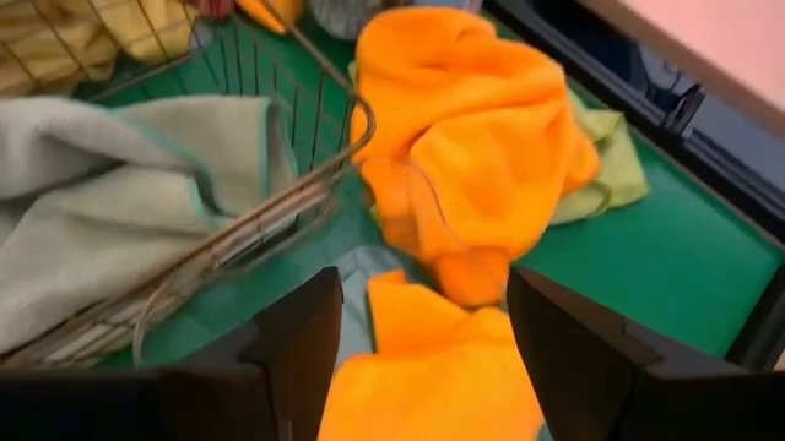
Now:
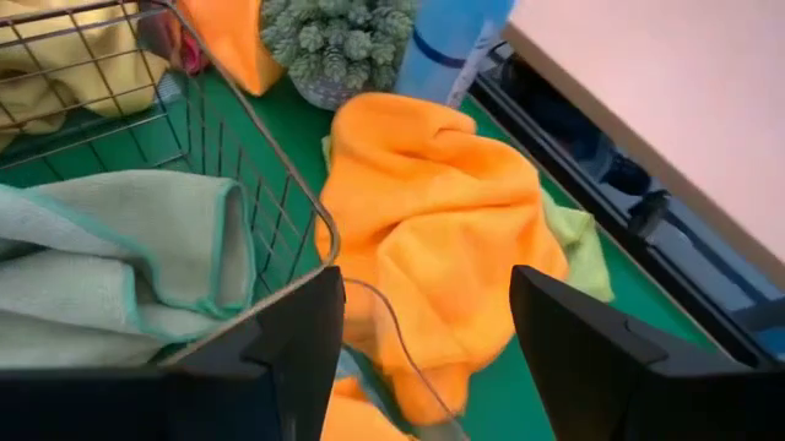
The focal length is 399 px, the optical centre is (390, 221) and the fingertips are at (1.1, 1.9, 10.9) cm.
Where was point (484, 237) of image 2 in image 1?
[511, 132]
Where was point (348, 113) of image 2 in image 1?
[371, 32]
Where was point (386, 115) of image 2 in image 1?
[407, 28]
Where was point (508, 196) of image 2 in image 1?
[532, 93]
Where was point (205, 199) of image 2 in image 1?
[248, 116]
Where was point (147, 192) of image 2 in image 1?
[198, 115]
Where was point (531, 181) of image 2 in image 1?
[555, 75]
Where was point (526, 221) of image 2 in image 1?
[553, 115]
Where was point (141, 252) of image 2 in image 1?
[200, 164]
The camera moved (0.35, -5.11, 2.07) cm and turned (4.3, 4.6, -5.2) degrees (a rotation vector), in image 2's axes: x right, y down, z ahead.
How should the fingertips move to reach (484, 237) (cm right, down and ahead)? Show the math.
In image 1: (511, 132)
Lens distortion: small
Corrected for the turn = (511, 132) rotated by (-4.3, -4.6, 5.2) degrees = (481, 174)
Disparity in y = 174 - 237 = -63 px
Pixels from centre = 174 - 221 = -47 px
Depth = (focal length × move down - pixels from centre × move ahead) / disparity = (399 × (-5.11) - (-47) × 2.07) / (-63) = (-2038.89 - (-97.29)) / (-63) = -1941.6 / (-63) = 30.8 cm
Right of the camera = (x - centre x) × depth / focal length = (484 - 390) × 30.8 / 399 = 7.3 cm
Down from the camera = (y - centre y) × depth / focal length = (237 - 221) × 30.8 / 399 = 1.2 cm
Offset = (right, down, depth) - fingertips = (7.3, 1.2, 30.8) - (1.1, 1.9, 10.9) = (6.2, -0.7, 19.9) cm
Would closing now pinch that exact spot? no
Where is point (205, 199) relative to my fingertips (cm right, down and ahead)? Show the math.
In image 1: (248, 116)
Lens distortion: small
Corrected for the turn = (248, 116) rotated by (-4.3, -4.6, 5.2) degrees = (223, 131)
Disparity in y = 131 - 199 = -68 px
Pixels from centre = 131 - 221 = -90 px
Depth = (focal length × move down - pixels from centre × move ahead) / disparity = (399 × (-5.11) - (-90) × 2.07) / (-68) = (-2038.89 - (-186.3)) / (-68) = -1852.59 / (-68) = 27.2 cm
Right of the camera = (x - centre x) × depth / focal length = (205 - 390) × 27.2 / 399 = -12.6 cm
Down from the camera = (y - centre y) × depth / focal length = (199 - 221) × 27.2 / 399 = -1.5 cm
Offset = (right, down, depth) - fingertips = (-12.6, -1.5, 27.2) - (1.1, 1.9, 10.9) = (-13.7, -3.4, 16.3) cm
Would closing now pinch that exact spot? no
